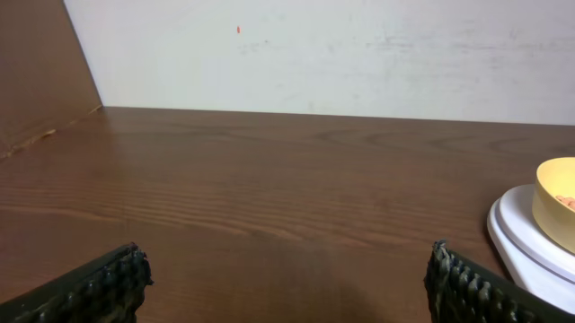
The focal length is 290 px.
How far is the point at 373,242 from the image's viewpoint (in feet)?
1.038

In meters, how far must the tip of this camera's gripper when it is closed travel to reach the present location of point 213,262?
0.228

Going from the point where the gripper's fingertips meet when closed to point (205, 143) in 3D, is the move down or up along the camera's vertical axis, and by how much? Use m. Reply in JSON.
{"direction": "up", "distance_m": 0.068}

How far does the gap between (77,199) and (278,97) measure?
0.390 m

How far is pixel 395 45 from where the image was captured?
20.78 inches

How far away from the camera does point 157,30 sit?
1.904 ft

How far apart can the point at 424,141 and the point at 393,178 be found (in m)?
0.139

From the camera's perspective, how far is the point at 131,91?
660 millimetres

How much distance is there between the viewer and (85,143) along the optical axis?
532 millimetres

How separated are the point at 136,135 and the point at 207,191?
0.830ft

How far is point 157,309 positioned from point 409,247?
0.253 meters

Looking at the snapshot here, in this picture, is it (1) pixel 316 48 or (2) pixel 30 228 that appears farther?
(1) pixel 316 48

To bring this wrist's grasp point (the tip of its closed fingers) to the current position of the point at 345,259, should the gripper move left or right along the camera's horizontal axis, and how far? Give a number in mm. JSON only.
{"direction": "right", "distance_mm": 57}

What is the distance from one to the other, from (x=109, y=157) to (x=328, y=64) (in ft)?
1.395

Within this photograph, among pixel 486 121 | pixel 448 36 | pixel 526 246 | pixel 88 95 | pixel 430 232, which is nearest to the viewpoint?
pixel 526 246

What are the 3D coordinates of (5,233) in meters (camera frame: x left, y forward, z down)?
(0.333, 0.338, 0.084)

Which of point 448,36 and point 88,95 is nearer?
point 448,36

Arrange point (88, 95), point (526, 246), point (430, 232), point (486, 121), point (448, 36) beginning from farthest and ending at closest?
point (88, 95) → point (486, 121) → point (448, 36) → point (430, 232) → point (526, 246)

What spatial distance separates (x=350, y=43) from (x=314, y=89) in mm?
109

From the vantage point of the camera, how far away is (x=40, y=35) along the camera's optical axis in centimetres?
53.9

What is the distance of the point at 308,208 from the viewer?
1.203 ft

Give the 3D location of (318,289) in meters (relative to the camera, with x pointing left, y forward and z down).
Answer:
(-0.026, 0.270, 0.118)

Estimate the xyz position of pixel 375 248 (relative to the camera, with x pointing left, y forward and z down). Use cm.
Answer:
(-9.1, 31.0, 9.2)

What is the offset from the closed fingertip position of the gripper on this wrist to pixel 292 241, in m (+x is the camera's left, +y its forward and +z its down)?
(-0.004, 0.225, 0.054)

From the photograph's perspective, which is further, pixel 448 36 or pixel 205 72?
pixel 205 72

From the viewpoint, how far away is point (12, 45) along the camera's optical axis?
0.494m

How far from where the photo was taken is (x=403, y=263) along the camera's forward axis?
29.3 centimetres
